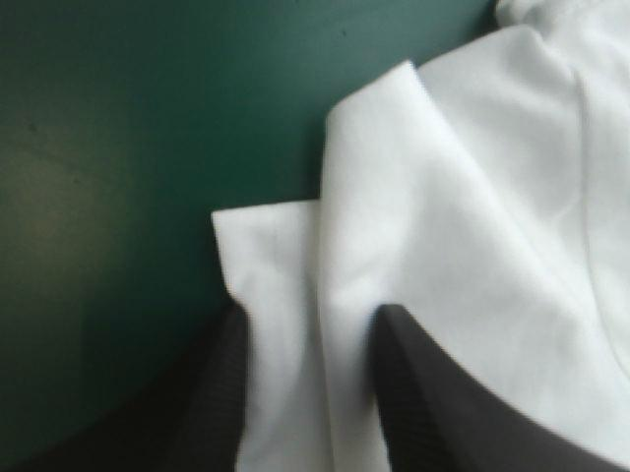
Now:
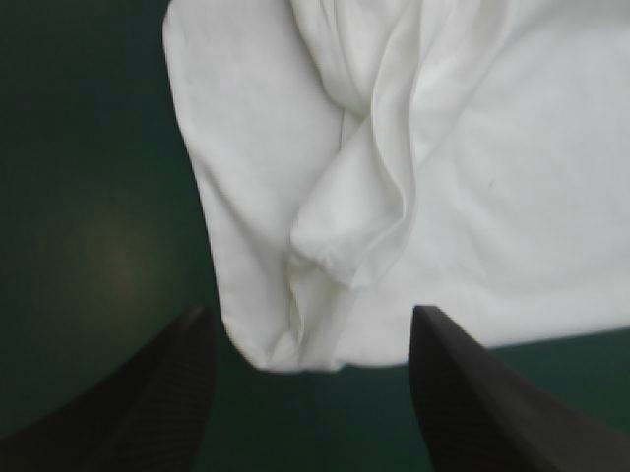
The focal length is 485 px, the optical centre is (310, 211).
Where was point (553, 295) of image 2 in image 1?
out of view
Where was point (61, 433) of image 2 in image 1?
on the gripper
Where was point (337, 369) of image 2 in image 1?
out of view
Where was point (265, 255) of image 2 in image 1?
out of view
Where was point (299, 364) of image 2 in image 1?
out of view
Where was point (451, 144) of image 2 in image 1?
out of view
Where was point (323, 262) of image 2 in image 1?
out of view
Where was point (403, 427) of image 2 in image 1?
out of view
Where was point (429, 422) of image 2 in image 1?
on the gripper
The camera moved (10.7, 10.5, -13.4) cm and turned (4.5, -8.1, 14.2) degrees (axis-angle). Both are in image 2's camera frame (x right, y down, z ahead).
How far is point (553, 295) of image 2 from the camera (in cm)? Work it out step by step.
Match in image 1: out of view, so can't triangulate
Depth by eye ≈ 26.5 cm
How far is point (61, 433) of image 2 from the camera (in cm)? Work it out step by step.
Match in image 1: it moves with the camera, so can't triangulate
Depth by eye ≈ 6.7 cm
